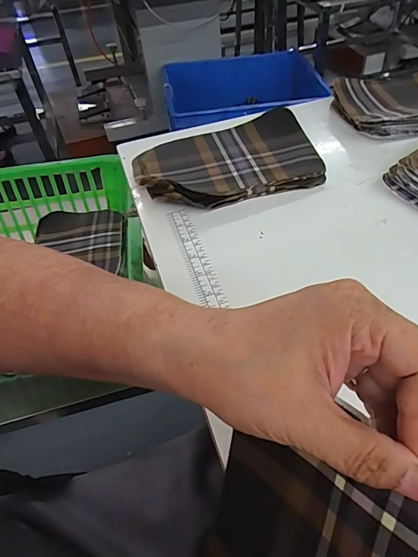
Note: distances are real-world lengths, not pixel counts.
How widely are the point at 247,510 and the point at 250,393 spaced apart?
0.402 ft

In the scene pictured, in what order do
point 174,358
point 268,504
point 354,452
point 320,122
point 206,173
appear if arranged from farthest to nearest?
point 320,122
point 206,173
point 268,504
point 174,358
point 354,452

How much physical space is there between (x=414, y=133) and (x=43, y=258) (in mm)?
468

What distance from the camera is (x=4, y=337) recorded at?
246 mm

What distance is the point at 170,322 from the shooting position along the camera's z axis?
189 mm

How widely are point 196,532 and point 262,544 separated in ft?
0.344

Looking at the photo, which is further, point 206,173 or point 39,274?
point 206,173

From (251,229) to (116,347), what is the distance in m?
0.249

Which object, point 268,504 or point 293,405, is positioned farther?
point 268,504

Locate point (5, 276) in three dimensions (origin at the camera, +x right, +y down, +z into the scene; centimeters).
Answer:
(-12.2, -0.2, 25.3)

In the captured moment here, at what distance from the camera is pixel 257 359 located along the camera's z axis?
0.536 ft

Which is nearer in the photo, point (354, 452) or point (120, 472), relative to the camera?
point (354, 452)

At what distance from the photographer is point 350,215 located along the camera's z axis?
16.47 inches

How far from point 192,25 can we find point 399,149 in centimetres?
147.6

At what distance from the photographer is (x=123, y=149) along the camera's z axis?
529 millimetres

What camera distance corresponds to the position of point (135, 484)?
371mm

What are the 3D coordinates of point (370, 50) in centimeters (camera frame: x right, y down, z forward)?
(93.1, -131.4, 221.5)

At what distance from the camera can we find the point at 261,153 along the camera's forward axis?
1.608 feet

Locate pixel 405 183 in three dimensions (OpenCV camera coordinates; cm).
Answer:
(21.3, -10.2, 41.7)

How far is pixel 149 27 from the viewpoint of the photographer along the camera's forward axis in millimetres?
1626

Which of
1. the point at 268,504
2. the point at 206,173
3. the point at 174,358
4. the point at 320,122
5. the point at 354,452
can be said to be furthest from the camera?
the point at 320,122

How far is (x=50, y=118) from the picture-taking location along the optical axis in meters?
1.819
